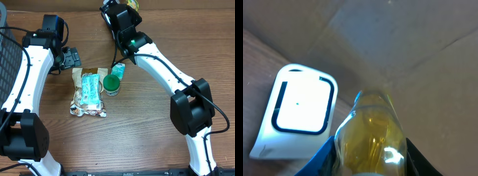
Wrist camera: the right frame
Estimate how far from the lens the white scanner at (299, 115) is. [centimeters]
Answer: roughly 21.7 cm
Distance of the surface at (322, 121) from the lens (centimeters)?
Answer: roughly 23.2 cm
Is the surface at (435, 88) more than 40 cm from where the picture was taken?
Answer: nope
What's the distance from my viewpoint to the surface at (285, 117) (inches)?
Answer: roughly 8.2 in
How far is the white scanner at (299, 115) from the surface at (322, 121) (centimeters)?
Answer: roughly 3.3 cm
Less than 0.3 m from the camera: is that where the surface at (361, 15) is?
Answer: yep
